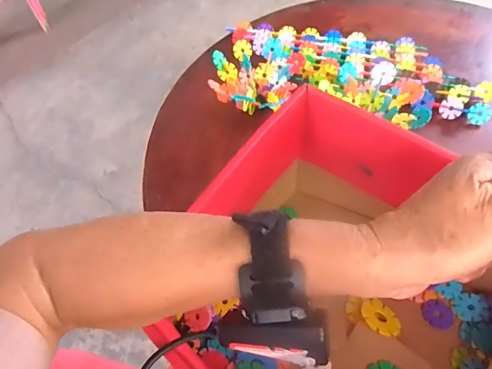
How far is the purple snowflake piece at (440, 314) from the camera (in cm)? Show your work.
Opposite edges: (421, 314), (454, 315)
Actual size ≈ 3.6 cm
Apparent size = √((454 − 421)² + (315 − 314)²) = 33 px
Focal length ≈ 380 px
Depth = focal length × actual size / apparent size = 380 × 3.6 / 33 = 41.5 cm
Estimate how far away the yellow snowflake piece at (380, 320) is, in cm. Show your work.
Opposite edges: (361, 303), (399, 334)
Actual size ≈ 5.2 cm
Apparent size = √((399 − 361)² + (334 − 303)²) = 49 px
Depth = focal length × actual size / apparent size = 380 × 5.2 / 49 = 40.3 cm
